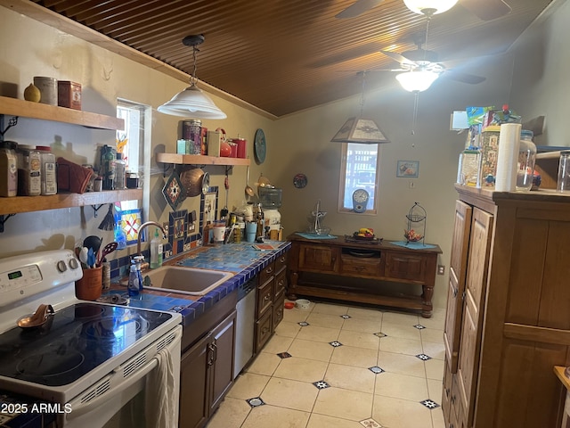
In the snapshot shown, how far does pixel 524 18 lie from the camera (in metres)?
3.42

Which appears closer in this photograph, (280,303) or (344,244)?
(280,303)

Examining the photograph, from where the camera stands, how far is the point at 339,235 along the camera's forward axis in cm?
514

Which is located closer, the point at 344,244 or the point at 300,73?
the point at 300,73

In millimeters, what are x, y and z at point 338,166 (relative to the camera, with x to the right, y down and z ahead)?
(679, -600, 5117)

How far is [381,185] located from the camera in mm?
4988

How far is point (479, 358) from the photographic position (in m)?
1.73

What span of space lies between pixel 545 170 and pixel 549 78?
1341mm

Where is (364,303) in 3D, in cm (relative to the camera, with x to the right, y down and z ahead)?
(95, 106, 483)

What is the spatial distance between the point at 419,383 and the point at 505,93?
11.0ft

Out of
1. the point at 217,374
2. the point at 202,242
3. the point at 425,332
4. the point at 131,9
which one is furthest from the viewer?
the point at 425,332

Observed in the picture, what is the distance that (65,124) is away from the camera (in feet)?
6.19

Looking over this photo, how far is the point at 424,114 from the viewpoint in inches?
189

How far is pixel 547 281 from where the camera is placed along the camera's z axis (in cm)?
160

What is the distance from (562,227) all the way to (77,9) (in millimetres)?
2139

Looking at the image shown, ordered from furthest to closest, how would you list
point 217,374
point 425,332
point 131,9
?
point 425,332, point 217,374, point 131,9

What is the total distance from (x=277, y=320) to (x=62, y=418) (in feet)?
8.87

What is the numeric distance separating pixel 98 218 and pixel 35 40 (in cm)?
89

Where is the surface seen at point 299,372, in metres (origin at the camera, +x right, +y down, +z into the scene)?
(0.12, 1.24, 3.18)

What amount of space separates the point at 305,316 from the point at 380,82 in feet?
9.11

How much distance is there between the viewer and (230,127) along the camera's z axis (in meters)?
3.86

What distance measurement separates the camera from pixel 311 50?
9.69ft
